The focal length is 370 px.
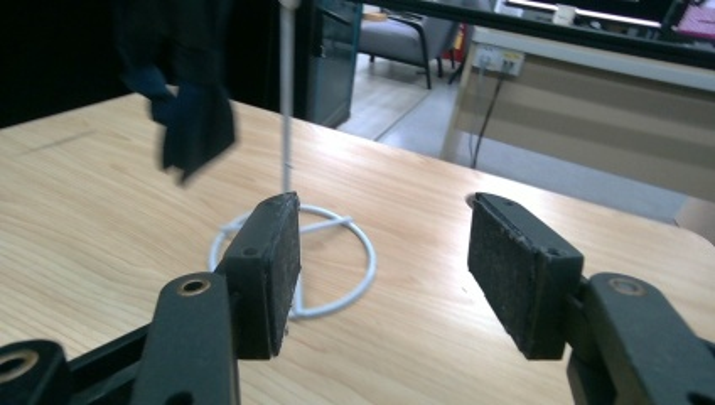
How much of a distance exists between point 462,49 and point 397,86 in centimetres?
104.3

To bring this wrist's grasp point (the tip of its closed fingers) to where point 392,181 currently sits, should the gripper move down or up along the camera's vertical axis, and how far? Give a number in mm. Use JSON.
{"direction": "up", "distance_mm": 31}

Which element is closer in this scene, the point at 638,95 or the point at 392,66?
the point at 638,95

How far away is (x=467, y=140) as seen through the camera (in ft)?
5.030

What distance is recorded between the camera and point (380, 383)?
22.9 centimetres

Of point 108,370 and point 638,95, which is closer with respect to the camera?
point 108,370

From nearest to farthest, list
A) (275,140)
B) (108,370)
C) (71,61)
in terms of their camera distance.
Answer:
(108,370) < (275,140) < (71,61)

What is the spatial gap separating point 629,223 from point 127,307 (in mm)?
518

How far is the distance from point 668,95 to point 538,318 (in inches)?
61.76

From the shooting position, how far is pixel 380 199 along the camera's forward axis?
40.6cm

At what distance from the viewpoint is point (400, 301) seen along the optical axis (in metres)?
0.287

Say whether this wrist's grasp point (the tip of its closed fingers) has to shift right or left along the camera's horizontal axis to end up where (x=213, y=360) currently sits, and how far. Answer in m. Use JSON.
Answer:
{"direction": "left", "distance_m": 0.029}

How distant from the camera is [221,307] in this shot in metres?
0.061

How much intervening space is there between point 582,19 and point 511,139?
0.580m

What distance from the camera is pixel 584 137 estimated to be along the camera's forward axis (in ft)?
4.488

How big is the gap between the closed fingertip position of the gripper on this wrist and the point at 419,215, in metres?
0.284

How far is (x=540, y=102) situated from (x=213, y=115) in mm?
1445

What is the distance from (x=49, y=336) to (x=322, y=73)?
1.569 m

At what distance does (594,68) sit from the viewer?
1.252 m

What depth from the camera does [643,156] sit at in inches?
52.08

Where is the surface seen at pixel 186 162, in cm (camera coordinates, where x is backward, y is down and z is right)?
(-17.3, -1.8, -8.1)

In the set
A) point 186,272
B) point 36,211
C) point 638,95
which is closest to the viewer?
point 186,272

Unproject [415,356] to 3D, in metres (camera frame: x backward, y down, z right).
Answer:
(-0.247, 0.105, 0.040)

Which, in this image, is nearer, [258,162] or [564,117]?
[258,162]

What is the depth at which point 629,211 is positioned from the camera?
180.3cm

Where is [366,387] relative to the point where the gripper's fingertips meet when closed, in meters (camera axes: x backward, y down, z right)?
(-0.113, 0.108, -0.003)

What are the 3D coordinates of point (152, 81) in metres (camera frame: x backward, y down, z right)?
(-0.197, -0.065, -0.111)
